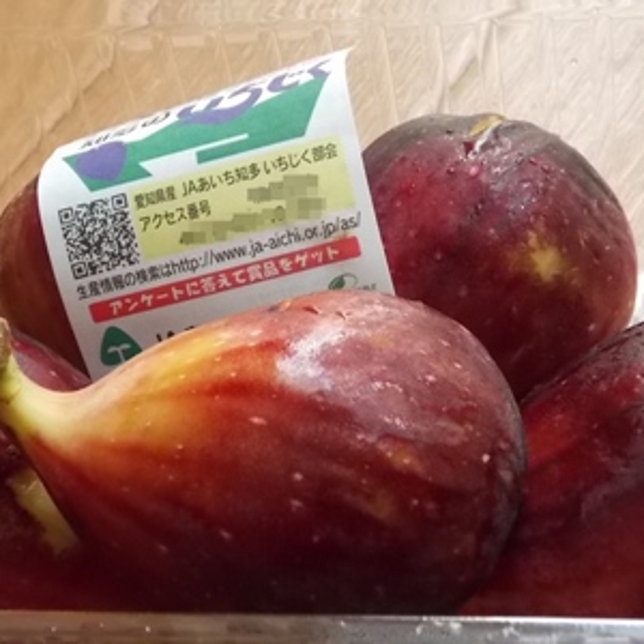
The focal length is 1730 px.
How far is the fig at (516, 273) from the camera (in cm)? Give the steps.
Edge pixels: (403, 122), (568, 363)
Actual size ≈ 5.9 cm
Size in pixels = √((568 - 403)² + (363 - 122)²) = 292 px
Depth = focal length × actual size / size in pixels = 1730 × 5.9 / 292 = 35.0 cm
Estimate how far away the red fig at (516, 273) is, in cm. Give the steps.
Edge pixels: (414, 118), (577, 355)
Actual size ≈ 5.8 cm
Size in pixels = √((577 - 414)² + (355 - 118)²) = 288 px
Depth = focal length × actual size / size in pixels = 1730 × 5.8 / 288 = 34.8 cm
